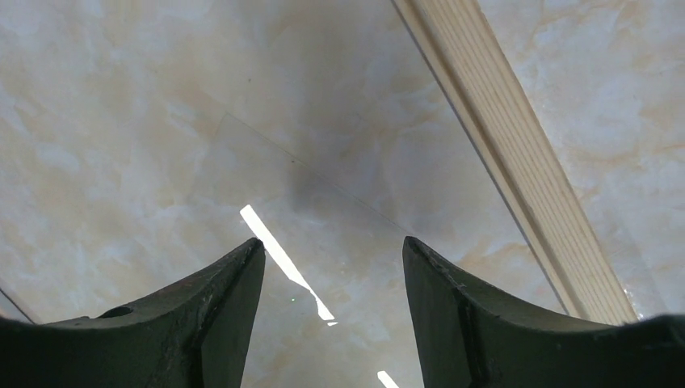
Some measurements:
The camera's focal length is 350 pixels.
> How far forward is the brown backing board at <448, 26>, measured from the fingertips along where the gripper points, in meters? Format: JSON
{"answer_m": 0.049}
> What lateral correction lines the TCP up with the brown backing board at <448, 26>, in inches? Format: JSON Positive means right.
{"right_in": 1.7}
